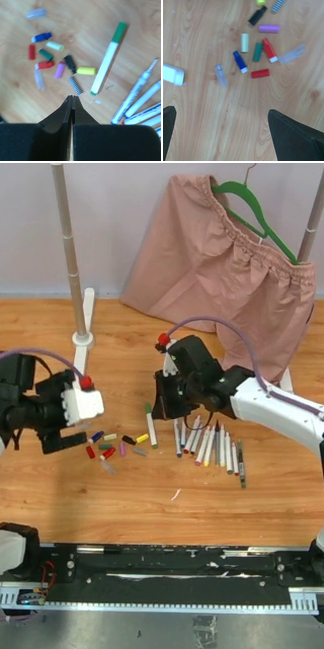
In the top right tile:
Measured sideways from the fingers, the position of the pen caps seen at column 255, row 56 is 5 cm to the right.
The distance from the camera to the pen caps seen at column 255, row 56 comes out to 27 cm.
